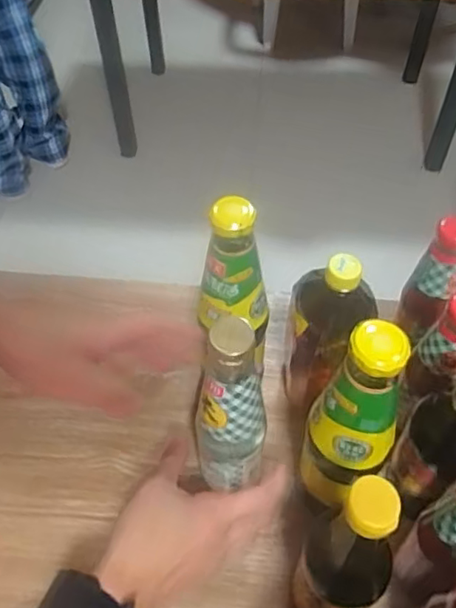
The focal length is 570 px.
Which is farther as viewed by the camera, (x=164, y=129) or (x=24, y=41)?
(x=164, y=129)

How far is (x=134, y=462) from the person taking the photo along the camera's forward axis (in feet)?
2.050

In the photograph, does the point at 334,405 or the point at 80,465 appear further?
the point at 80,465

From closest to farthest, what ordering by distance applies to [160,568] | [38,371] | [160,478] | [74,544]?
[38,371] < [160,568] < [160,478] < [74,544]

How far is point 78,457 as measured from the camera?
0.626 meters

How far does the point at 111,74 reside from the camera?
1561mm

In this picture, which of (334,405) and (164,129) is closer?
(334,405)

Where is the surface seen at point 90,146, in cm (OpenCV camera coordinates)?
(-61.3, -70.8, 243.7)

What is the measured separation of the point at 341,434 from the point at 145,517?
0.155 metres

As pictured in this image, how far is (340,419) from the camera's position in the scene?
44.4 cm

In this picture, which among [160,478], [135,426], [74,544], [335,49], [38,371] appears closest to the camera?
[38,371]

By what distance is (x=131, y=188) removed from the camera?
2.513 metres

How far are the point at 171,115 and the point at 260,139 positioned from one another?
0.404 metres

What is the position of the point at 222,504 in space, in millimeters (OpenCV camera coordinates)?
(-6, 144, 460)

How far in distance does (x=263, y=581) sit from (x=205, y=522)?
149 millimetres

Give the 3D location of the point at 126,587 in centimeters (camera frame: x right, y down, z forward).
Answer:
(-6.9, 18.1, 41.3)

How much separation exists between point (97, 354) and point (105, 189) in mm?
2251

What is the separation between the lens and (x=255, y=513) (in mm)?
471

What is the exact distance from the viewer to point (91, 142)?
2.424 metres

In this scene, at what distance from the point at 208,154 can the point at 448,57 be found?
1.067m

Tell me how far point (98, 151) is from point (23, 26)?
1001 millimetres

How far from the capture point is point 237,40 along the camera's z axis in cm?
236.8

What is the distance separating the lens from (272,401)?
0.656 meters
